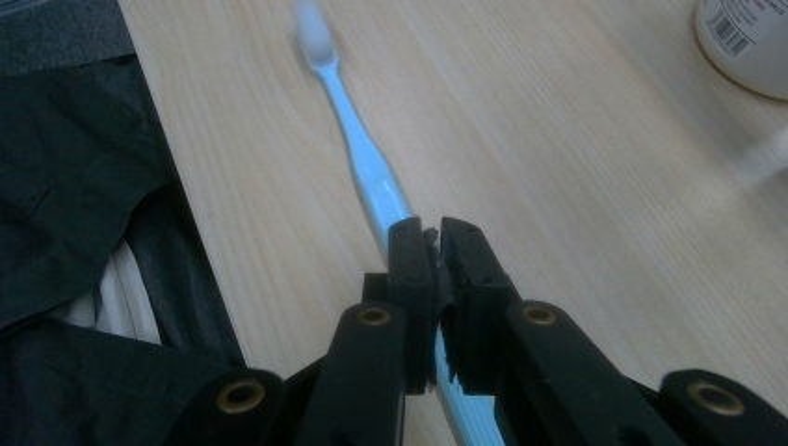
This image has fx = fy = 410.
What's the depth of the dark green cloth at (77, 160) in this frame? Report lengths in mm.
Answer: 235 millimeters
